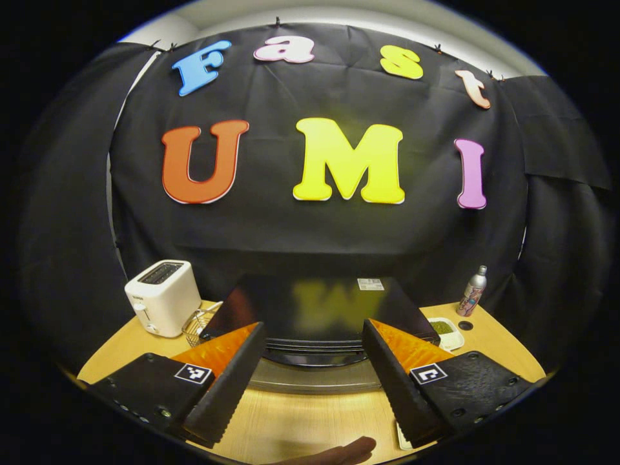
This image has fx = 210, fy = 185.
Prompt: Depth reading at the electric oven at pixel [313, 310]?
Response: 0.278 m.

Prompt: Is the spot at pixel [484, 161] in excess of 0.26 m from the lens?
Response: Yes.

Prompt: I'd like the distance from the camera to the spot at pixel [334, 119].
Response: 0.544 m.

Prompt: The spot at pixel [231, 99] is less than 0.79 m from camera, true?
Response: Yes.

